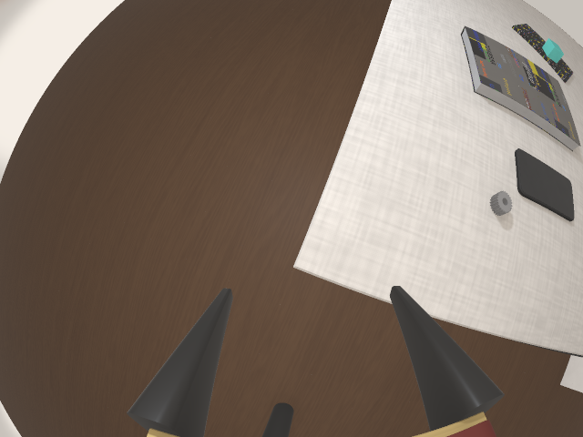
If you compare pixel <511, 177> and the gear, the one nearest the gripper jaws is the gear.
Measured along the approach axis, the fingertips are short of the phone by 4 inches.
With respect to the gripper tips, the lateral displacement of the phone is 13 inches right.
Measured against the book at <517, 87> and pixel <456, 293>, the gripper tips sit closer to pixel <456, 293>.
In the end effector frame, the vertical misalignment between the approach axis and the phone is 2 inches up.
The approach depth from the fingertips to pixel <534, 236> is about 3 inches.
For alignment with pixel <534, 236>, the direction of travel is right.
